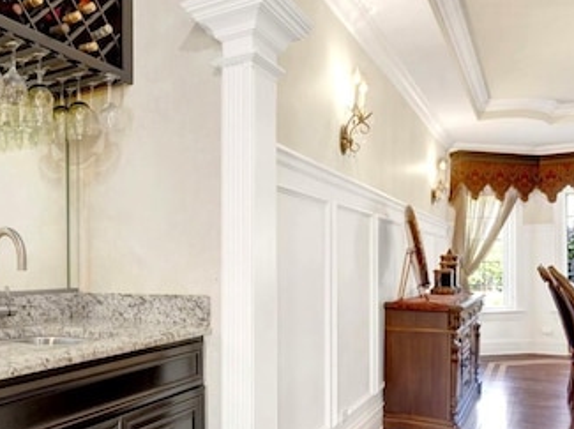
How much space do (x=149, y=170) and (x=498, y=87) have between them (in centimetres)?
476

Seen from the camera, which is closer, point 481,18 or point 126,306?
point 126,306

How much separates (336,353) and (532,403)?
9.20ft

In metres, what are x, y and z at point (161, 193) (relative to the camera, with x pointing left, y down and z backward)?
(0.51, -0.08, -2.25)

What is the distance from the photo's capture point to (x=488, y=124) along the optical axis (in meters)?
6.90

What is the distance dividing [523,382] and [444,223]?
2007 mm

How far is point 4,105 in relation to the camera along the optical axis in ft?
7.25

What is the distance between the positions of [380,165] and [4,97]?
2928mm

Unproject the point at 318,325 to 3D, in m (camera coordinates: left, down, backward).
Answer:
(-0.16, 0.60, -3.12)

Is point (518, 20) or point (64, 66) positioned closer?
point (64, 66)

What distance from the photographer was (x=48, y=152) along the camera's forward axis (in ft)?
7.90

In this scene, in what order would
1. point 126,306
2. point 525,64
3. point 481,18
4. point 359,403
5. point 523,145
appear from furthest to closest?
point 523,145 → point 525,64 → point 481,18 → point 359,403 → point 126,306

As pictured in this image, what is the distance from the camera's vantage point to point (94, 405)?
1.54m

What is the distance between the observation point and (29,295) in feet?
7.14

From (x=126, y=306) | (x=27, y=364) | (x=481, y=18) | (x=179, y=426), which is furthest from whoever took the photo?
(x=481, y=18)

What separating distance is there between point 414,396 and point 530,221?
4.94m

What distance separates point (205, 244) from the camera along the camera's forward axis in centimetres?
215

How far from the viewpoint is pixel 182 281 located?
2187 millimetres

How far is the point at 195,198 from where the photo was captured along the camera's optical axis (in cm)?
218

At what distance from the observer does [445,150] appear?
24.8ft

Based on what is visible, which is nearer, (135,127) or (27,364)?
(27,364)

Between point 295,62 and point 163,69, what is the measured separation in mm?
858

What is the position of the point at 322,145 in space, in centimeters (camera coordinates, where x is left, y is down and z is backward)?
(-17, -37, -320)
